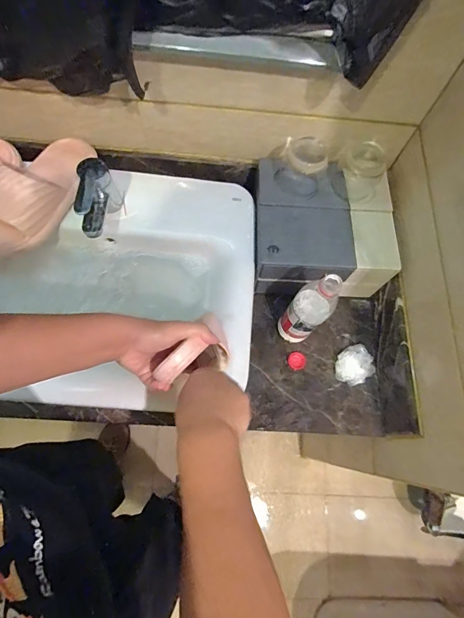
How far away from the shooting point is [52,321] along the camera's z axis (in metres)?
0.380

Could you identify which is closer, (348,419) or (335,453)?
(348,419)

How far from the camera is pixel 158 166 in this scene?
0.725 metres

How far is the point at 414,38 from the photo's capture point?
0.492 metres

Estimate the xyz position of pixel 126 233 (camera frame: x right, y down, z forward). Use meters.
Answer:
(-0.199, -0.144, 0.672)

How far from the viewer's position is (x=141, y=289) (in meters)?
0.681

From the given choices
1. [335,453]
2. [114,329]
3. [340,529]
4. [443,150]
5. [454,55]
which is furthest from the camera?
[340,529]

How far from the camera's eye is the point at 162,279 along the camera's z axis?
686 millimetres

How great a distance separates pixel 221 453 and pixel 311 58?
0.527 metres

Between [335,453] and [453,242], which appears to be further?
[335,453]

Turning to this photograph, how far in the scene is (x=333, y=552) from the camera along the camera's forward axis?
1188mm

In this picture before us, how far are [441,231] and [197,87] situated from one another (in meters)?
0.482

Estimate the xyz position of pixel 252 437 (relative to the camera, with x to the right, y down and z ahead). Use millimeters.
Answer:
(73, 453, 1246)

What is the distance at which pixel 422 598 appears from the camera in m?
1.139

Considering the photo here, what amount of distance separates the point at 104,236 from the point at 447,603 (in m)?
1.488

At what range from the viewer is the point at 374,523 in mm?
1211

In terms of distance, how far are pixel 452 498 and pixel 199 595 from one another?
53.8 centimetres

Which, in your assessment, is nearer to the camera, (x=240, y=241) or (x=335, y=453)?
(x=240, y=241)

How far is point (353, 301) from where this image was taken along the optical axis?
28.88 inches

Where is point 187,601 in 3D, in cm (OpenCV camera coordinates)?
(-3.2, 20.8, 25.2)

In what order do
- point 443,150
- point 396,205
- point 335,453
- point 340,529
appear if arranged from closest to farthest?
point 443,150 → point 396,205 → point 335,453 → point 340,529

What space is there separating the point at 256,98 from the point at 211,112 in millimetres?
82

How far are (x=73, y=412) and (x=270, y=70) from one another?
642mm
